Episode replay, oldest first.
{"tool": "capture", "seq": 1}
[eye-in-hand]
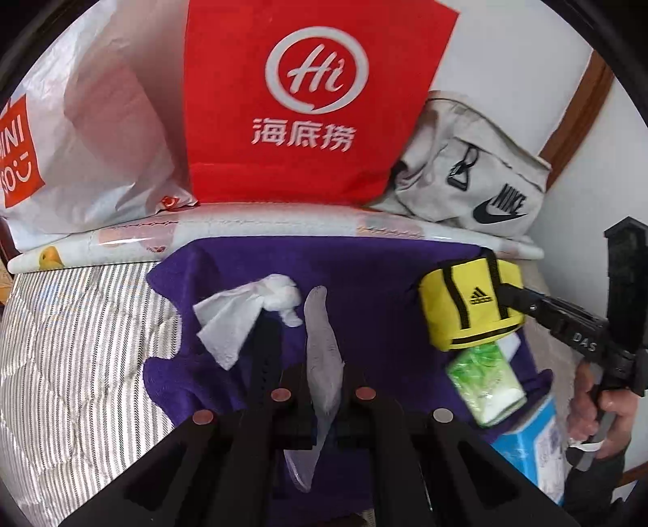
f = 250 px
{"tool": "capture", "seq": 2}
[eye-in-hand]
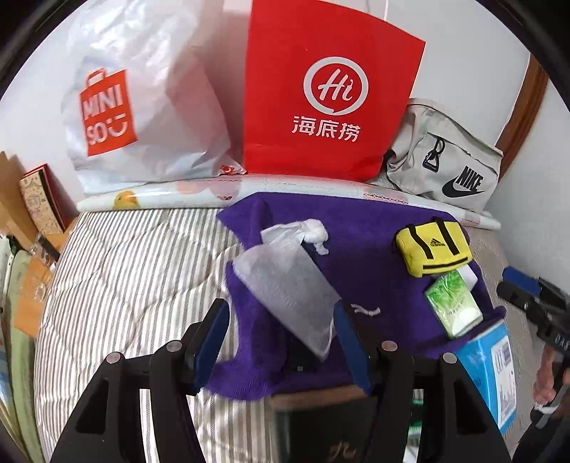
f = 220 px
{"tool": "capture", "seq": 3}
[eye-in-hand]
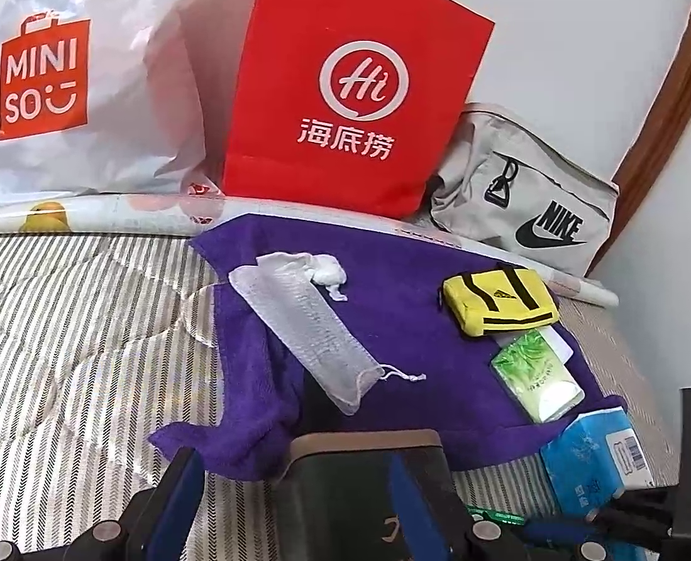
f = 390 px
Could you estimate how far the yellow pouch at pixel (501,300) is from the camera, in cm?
32.9 cm
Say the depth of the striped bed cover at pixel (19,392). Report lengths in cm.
16.8 cm
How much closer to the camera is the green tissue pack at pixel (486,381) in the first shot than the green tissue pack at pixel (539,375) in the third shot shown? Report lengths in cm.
12.0 cm
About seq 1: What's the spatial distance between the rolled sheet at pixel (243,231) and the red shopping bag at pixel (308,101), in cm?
12.8 cm
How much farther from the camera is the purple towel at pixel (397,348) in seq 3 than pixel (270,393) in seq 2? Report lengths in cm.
17.1 cm
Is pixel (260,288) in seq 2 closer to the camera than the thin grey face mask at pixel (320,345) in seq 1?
No
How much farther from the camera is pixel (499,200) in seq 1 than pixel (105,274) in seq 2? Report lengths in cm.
7.6 cm
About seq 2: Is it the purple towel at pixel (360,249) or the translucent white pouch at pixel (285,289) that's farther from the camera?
The purple towel
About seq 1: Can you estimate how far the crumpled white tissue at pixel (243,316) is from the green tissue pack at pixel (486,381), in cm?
20.9 cm
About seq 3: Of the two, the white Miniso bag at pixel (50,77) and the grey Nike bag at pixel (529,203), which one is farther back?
The grey Nike bag
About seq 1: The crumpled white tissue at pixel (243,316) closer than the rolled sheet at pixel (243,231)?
Yes
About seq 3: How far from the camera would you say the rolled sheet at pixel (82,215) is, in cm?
26.8 cm
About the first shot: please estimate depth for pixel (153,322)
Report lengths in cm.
17.0 cm
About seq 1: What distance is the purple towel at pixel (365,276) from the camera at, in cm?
23.1 cm
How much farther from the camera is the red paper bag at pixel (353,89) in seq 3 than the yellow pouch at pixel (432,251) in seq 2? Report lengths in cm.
12.0 cm
